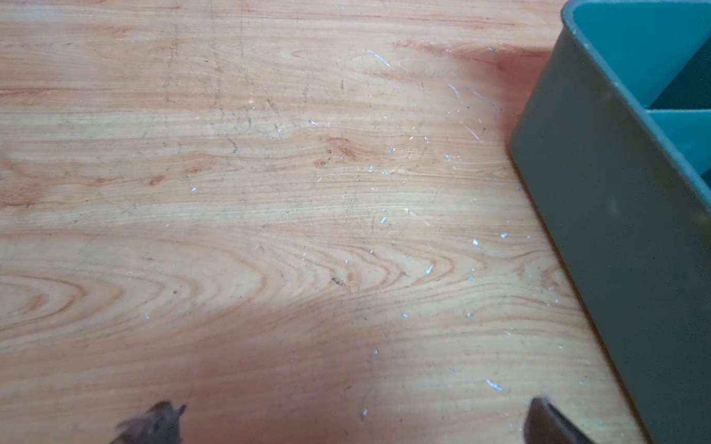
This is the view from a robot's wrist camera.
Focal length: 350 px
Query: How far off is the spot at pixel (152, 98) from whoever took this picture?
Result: around 23.7 centimeters
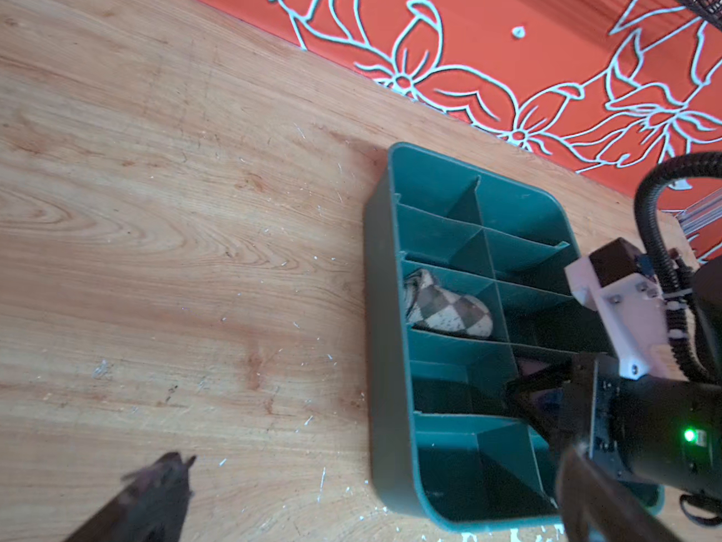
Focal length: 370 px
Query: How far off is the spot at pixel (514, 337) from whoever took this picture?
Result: around 42.3 centimeters
